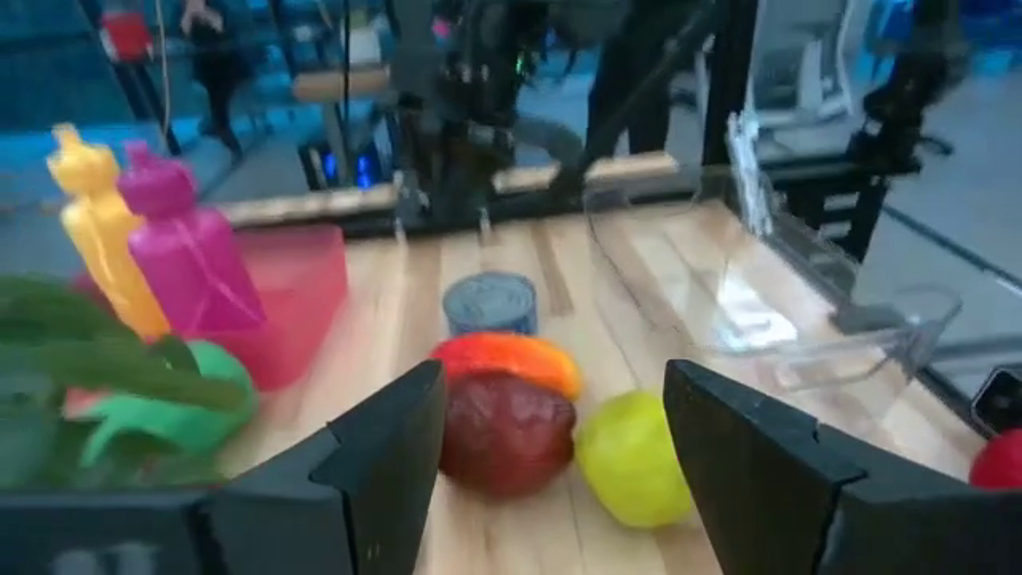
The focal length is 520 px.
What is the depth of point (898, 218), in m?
2.323
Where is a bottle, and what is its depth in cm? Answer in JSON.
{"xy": [186, 253], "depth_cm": 39.0}
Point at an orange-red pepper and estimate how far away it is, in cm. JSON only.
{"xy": [522, 356], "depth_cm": 36.9}
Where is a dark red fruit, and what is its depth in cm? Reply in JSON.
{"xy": [508, 448], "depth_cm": 29.8}
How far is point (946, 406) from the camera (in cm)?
35.9
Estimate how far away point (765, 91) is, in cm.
213.3
